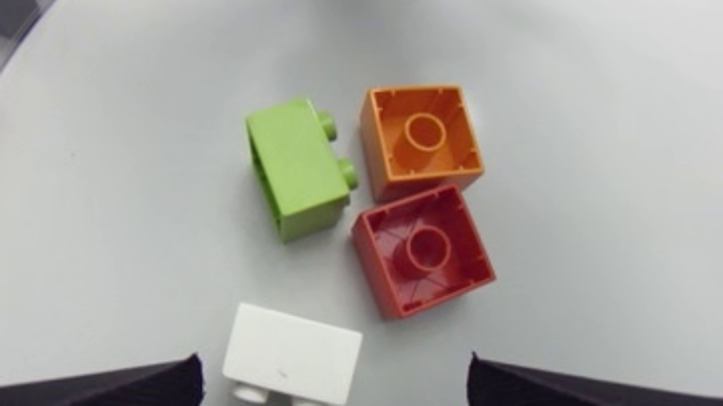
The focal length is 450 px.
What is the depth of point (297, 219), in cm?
12.2
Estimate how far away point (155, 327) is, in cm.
13.5
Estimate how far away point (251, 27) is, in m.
0.161
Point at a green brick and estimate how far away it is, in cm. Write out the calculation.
Location: (305, 177)
Opposite edges: (261, 181), (332, 155)
Apparent size = √((332 − 261)² + (181 − 155)²) = 76 px
Actual size ≈ 2.0 cm
Depth = focal length × actual size / apparent size = 450 × 2.0 / 76 = 11.8 cm
